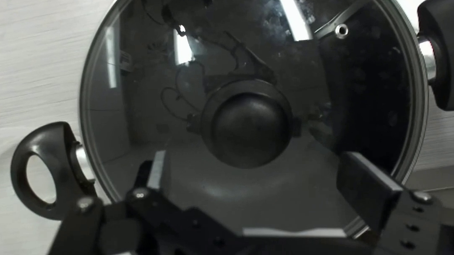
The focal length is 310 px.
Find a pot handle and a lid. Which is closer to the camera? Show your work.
Pot handle: at (50, 143), depth ≈ 24.9 cm
Lid: at (251, 69), depth ≈ 20.0 cm
Compare the depths: 20.0 < 24.9
Closer to the camera: lid
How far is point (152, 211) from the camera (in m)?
0.11
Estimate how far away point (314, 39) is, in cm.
19.5
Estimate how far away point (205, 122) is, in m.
0.19
